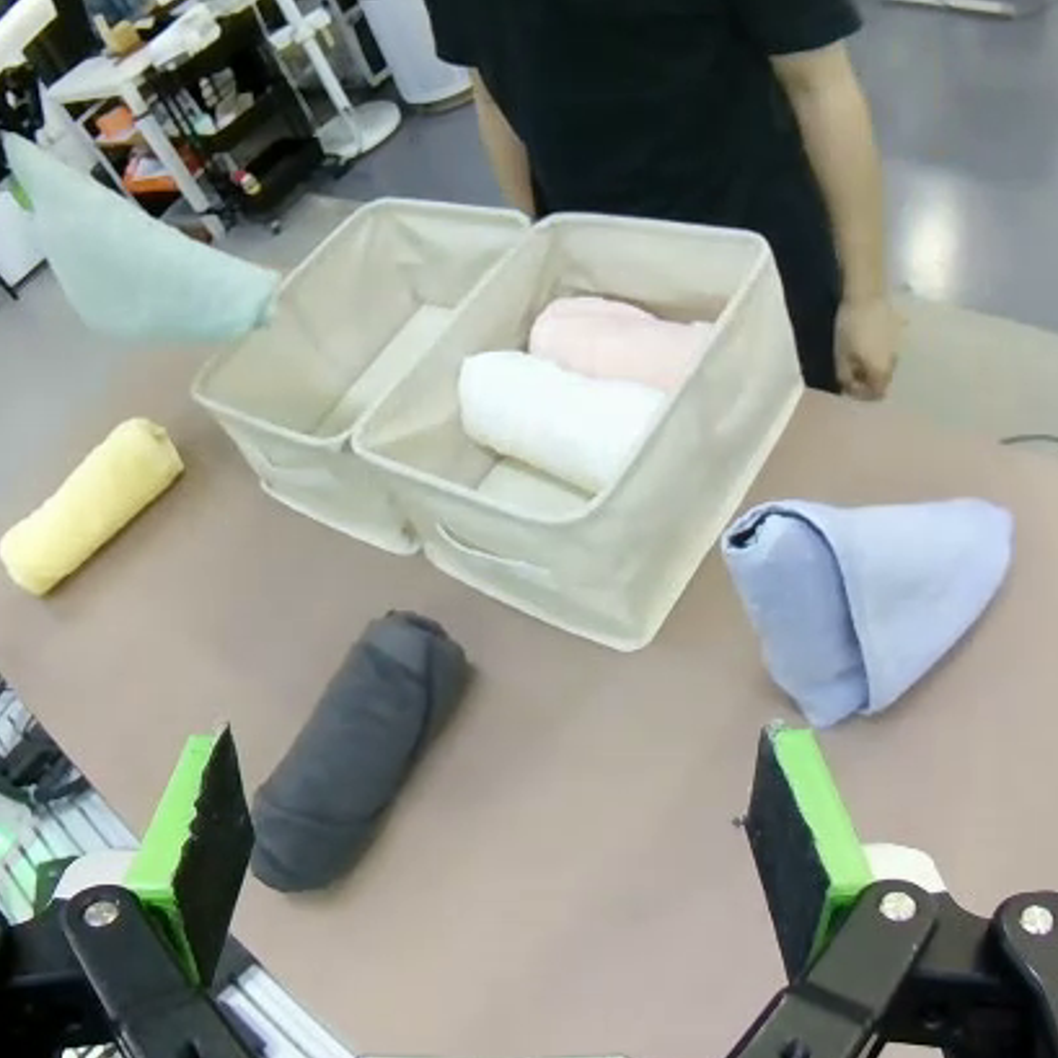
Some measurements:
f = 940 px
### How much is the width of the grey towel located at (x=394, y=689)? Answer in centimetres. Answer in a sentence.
A grasp on the grey towel located at (x=394, y=689) requires a jaw opening of about 7.7 cm.

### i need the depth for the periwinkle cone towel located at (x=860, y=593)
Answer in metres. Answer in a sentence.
Looking through the camera, the periwinkle cone towel located at (x=860, y=593) is about 0.469 m away.

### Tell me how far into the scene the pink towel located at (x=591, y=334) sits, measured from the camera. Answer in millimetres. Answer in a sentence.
Measured from the camera, the pink towel located at (x=591, y=334) is 749 mm away.

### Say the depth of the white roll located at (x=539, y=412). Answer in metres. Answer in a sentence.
The distance between the lens and the white roll located at (x=539, y=412) is 0.681 m.

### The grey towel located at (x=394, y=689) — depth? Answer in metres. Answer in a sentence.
From the lens, the grey towel located at (x=394, y=689) is about 0.617 m away.

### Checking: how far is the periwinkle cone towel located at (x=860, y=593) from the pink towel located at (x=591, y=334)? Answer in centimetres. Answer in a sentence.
A string stretched from the periwinkle cone towel located at (x=860, y=593) to the pink towel located at (x=591, y=334) would measure 35.2 cm.

